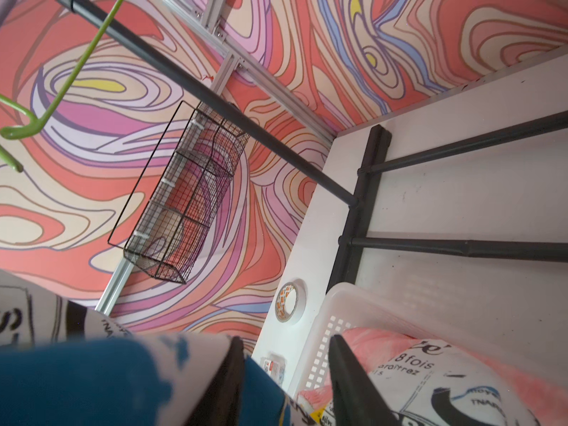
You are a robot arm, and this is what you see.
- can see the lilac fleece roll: no
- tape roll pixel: 289,302
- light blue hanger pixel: light blue hanger not visible
